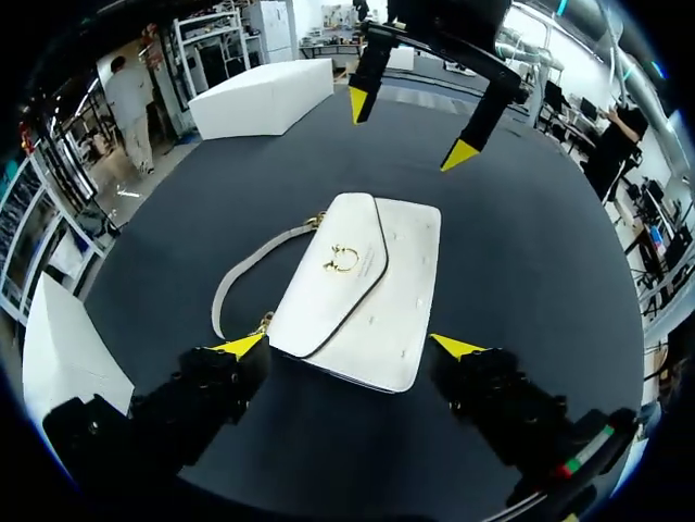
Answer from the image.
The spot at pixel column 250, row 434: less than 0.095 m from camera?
nope
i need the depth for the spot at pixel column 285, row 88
Somewhere near 41.7 cm.
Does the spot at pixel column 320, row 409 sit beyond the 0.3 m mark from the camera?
nope
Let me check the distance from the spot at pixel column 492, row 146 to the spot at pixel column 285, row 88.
Straight line: 55.2 cm.
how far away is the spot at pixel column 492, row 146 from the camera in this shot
That's 47.8 cm.
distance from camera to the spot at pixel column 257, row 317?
About 24.9 cm from the camera.
